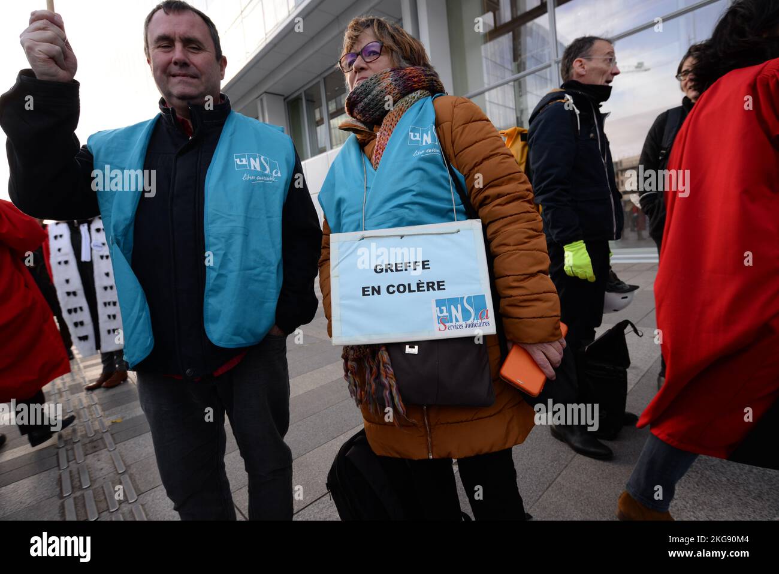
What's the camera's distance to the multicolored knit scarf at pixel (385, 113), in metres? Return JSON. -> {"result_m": 1.205}
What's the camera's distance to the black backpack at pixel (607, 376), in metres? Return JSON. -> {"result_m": 1.908}
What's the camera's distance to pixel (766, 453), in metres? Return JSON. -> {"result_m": 1.194}
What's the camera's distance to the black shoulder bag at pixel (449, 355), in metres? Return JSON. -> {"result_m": 1.058}
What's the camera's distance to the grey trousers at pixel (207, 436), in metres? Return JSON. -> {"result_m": 1.335}
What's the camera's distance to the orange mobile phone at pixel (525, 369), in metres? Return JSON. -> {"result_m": 1.085}
